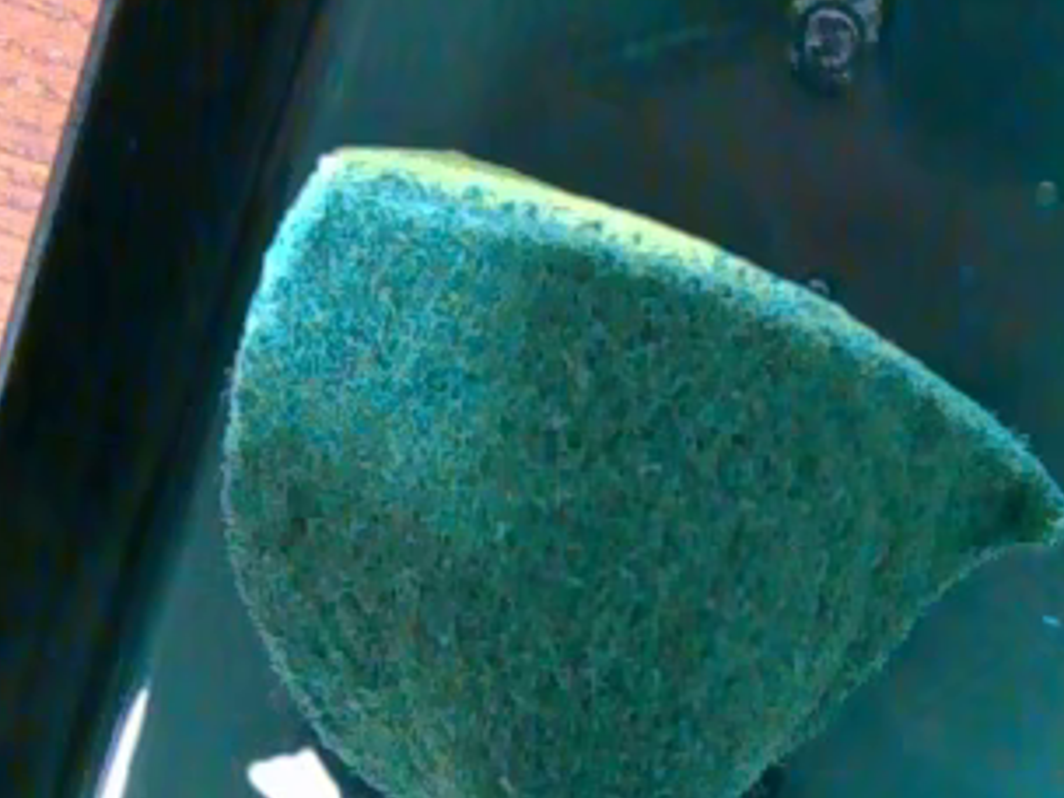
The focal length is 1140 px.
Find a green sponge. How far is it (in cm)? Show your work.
Location: (617, 498)
Edges: (236, 373), (769, 765)
Size in pixels = √((769 - 236)² + (765 - 373)²) = 662 px
Real size ≈ 4.9 cm
Distance = focal length · real size / size in pixels = 1140 · 4.9 / 662 = 8.4 cm
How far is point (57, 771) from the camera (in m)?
0.132
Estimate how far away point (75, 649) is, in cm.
13.1
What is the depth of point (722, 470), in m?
0.080
